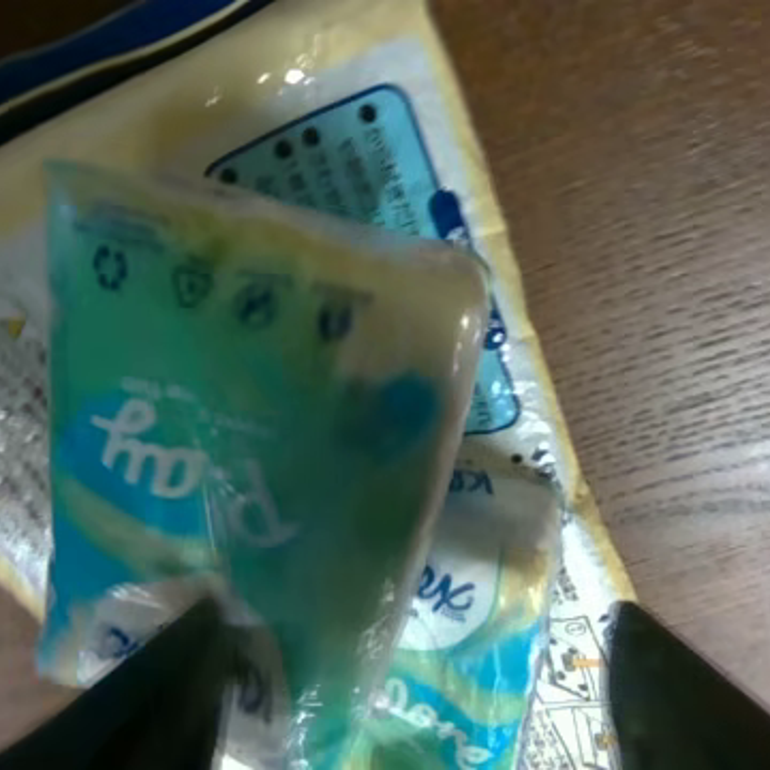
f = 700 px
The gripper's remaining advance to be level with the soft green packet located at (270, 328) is 0.8 cm.
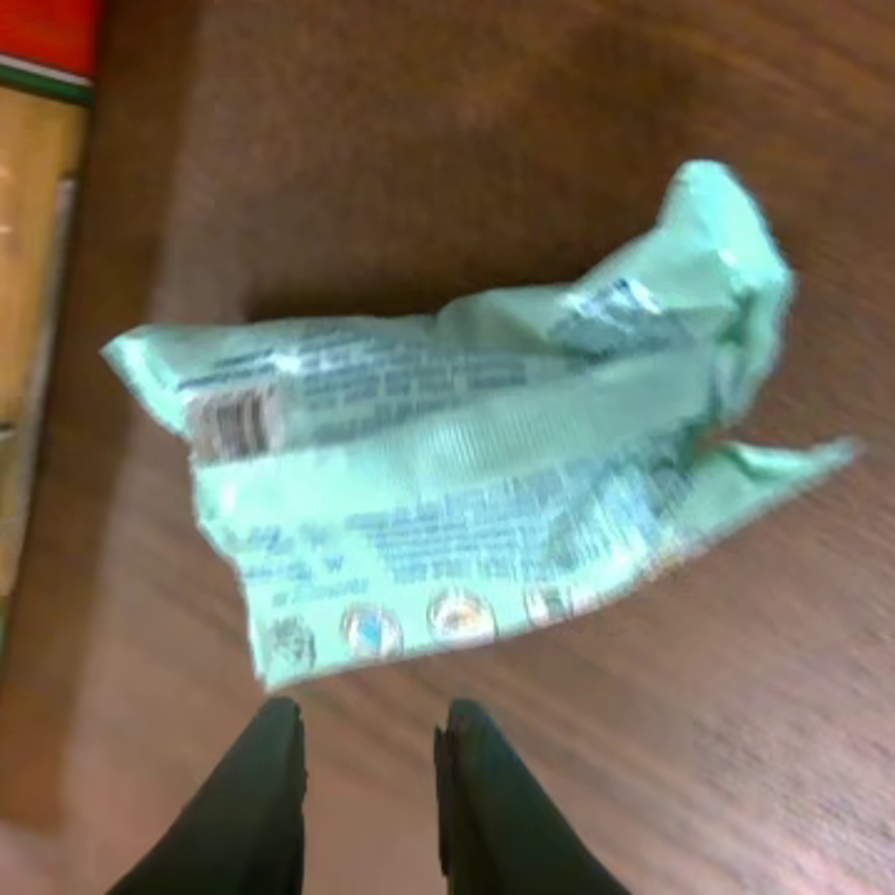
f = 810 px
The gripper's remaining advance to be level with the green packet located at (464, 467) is 5.1 cm.
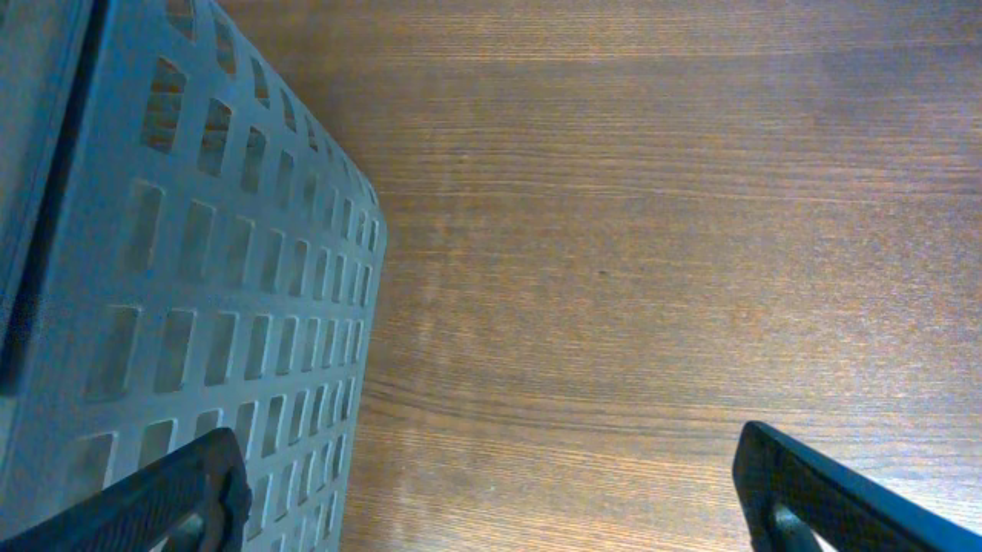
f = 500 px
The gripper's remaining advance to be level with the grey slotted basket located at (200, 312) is 7.9 cm.
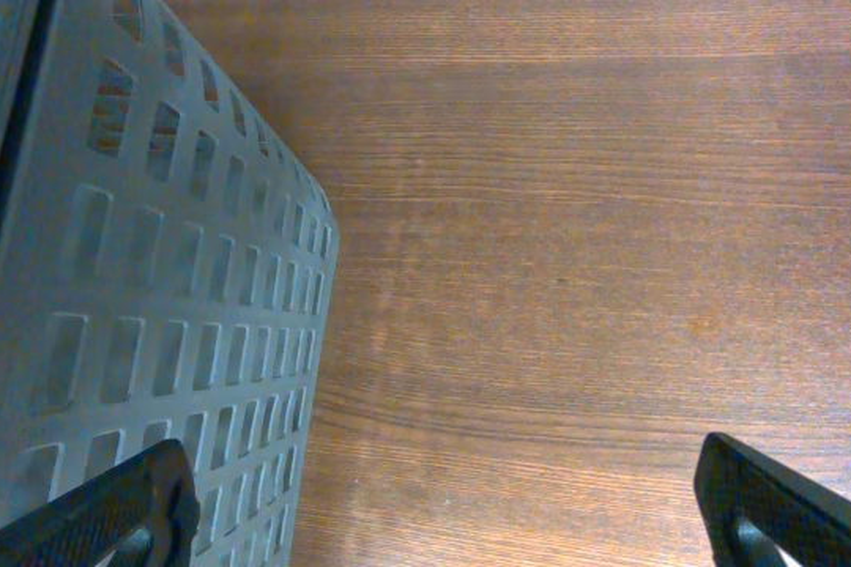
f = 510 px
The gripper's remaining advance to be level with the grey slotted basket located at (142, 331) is 7.5 cm.
